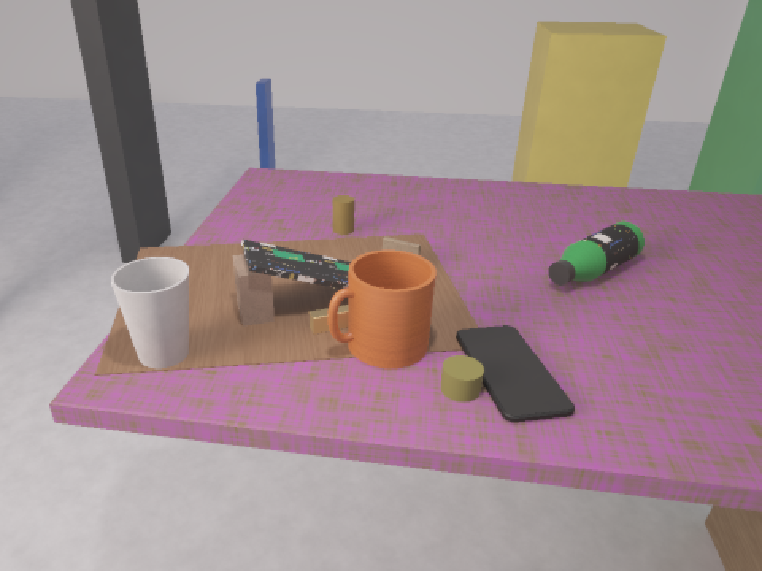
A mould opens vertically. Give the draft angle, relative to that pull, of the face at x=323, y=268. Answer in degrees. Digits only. 70
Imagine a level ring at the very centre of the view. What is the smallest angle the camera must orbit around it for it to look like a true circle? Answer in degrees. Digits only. 60
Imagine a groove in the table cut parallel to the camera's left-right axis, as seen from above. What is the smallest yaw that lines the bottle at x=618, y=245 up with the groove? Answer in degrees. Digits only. 42
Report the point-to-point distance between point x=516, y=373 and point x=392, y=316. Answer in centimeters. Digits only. 14.1
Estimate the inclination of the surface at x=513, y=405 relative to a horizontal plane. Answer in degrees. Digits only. 1
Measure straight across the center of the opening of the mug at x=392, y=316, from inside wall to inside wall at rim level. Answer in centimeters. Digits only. 8.1
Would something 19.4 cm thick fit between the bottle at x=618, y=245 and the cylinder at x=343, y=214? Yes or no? Yes
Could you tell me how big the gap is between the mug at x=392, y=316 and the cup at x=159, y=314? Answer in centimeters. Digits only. 14.5
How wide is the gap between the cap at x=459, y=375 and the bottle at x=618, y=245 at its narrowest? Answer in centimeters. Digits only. 22.5
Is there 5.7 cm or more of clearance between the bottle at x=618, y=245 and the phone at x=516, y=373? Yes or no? Yes
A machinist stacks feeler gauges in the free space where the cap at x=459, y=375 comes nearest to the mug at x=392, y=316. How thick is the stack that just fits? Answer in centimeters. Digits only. 3.6
